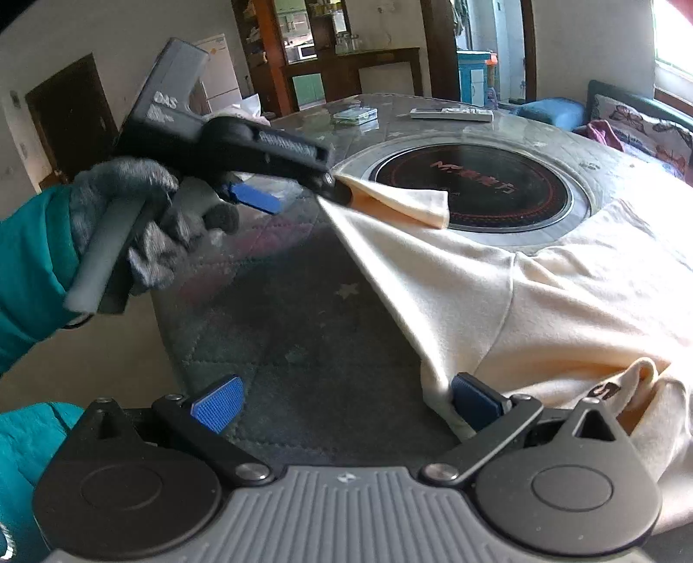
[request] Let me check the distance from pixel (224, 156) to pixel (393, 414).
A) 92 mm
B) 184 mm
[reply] B)
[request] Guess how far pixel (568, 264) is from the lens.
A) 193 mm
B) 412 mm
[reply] A)
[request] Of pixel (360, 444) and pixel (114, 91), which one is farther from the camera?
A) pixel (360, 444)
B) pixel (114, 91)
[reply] B)
